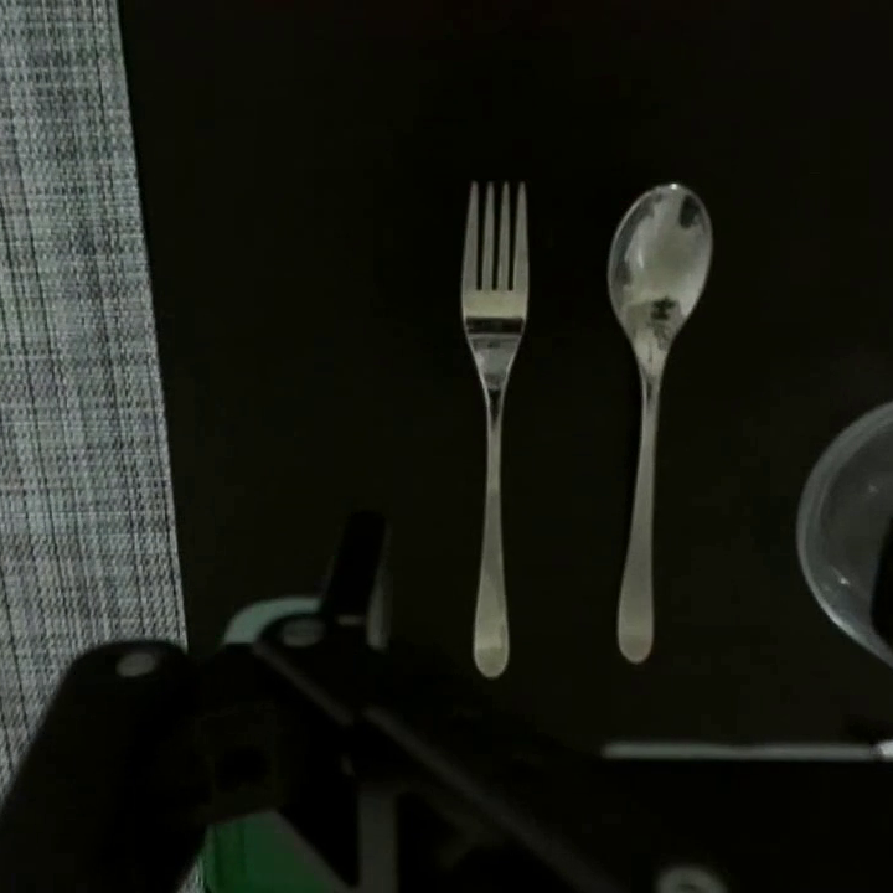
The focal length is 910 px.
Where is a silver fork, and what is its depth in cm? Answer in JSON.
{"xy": [494, 283], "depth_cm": 30.6}
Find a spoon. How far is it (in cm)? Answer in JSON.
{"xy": [659, 258], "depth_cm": 29.5}
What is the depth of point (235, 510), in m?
0.333
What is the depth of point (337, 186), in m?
0.299
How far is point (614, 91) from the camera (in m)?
0.289
